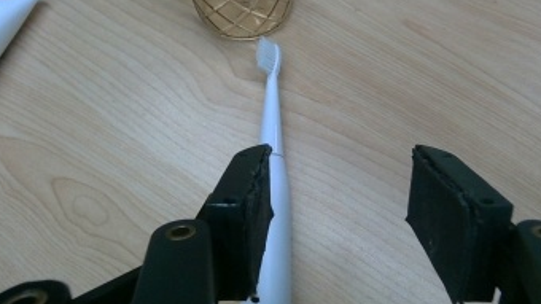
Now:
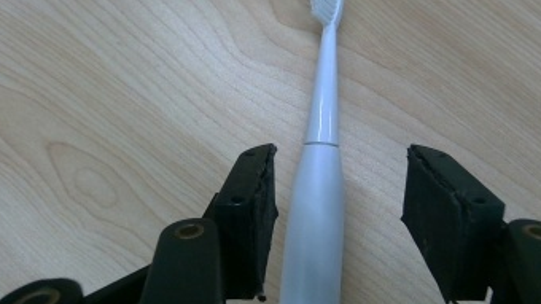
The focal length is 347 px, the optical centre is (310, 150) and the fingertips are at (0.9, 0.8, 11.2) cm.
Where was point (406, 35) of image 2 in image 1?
[332, 78]
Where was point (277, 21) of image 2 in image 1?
[235, 76]
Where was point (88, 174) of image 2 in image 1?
[84, 200]
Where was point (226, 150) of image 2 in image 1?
[198, 172]
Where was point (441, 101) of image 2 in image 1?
[363, 121]
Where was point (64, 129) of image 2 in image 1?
[66, 167]
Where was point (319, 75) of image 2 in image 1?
[265, 108]
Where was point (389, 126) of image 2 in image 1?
[323, 143]
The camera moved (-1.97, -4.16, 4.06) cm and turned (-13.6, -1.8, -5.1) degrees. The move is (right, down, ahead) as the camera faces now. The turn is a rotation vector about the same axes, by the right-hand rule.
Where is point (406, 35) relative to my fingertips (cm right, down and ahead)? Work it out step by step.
Same point in image 1: (332, 78)
Lens distortion: small
With the camera's turn undone = (332, 78) rotated by (13.6, 1.8, 5.1) degrees = (356, -11)
Shift in x = 356 - 406 = -50 px
Pixels from centre = 356 - 310 = 46 px
Depth = (focal length * move right - pixels from centre * move ahead) / shift = (347 * (-1.97) - 46 * 4.06) / (-50) = (-683.59 - 186.76) / (-50) = -870.35 / (-50) = 17.4 cm
Right of the camera = (x - centre x) * depth / focal length = (406 - 310) * 17.4 / 347 = 4.8 cm
Down from the camera = (y - centre y) * depth / focal length = (35 - 150) * 17.4 / 347 = -5.8 cm
Offset = (right, down, depth) - fingertips = (4.8, -5.8, 17.4) - (0.9, 0.8, 11.2) = (3.9, -6.6, 6.2) cm
Between the fingers? no
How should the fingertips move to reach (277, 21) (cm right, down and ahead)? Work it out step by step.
Same point in image 1: (235, 76)
Lens distortion: small
With the camera's turn undone = (235, 76) rotated by (13.6, 1.8, 5.1) degrees = (252, -22)
Shift in y = -22 - 21 = -43 px
Pixels from centre = -22 - 150 = -172 px
Depth = (focal length * move down - pixels from centre * move ahead) / shift = (347 * (-4.16) - (-172) * 4.06) / (-43) = (-1443.52 - (-698.32)) / (-43) = -745.2 / (-43) = 17.3 cm
Right of the camera = (x - centre x) * depth / focal length = (277 - 310) * 17.3 / 347 = -1.6 cm
Down from the camera = (y - centre y) * depth / focal length = (21 - 150) * 17.3 / 347 = -6.4 cm
Offset = (right, down, depth) - fingertips = (-1.6, -6.4, 17.3) - (0.9, 0.8, 11.2) = (-2.5, -7.2, 6.1) cm
Between the fingers? no
